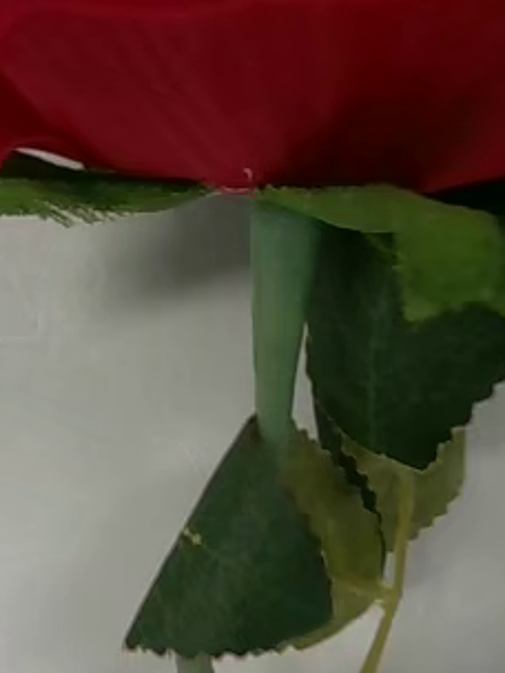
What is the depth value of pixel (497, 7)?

5.6 cm

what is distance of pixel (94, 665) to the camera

14.2 cm

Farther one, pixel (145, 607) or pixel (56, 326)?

Pixel (56, 326)

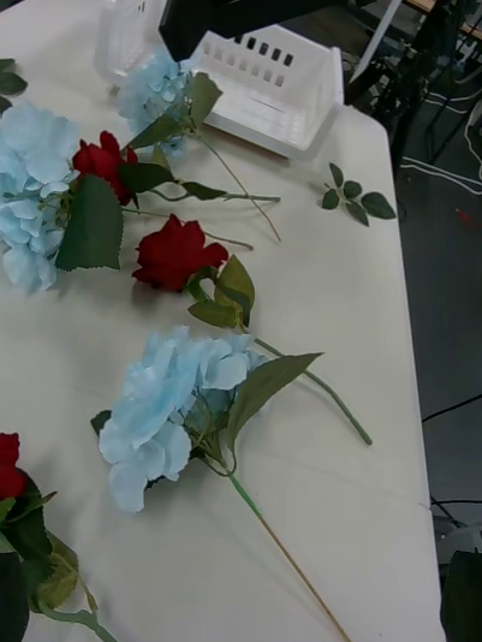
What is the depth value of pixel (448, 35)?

97.6 cm

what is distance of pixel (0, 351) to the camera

39.3 cm

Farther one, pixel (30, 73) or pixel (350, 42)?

Pixel (350, 42)

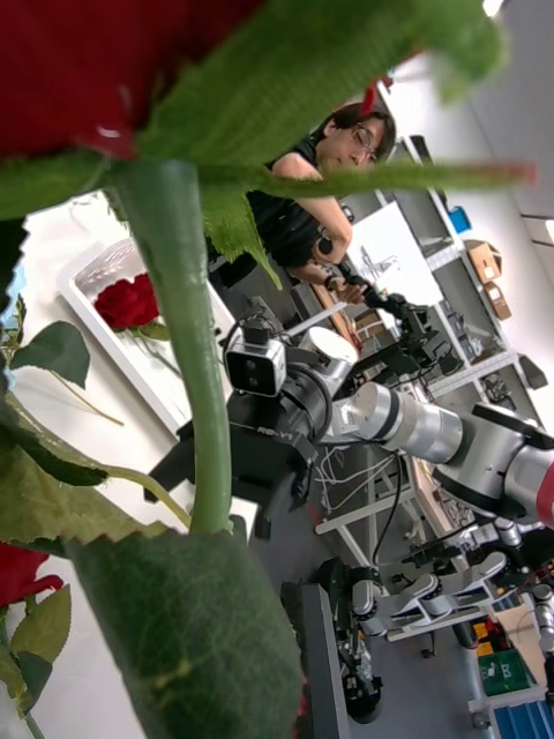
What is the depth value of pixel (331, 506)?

316.5 cm

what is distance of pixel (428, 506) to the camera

262.8 cm

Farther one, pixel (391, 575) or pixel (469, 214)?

Pixel (469, 214)

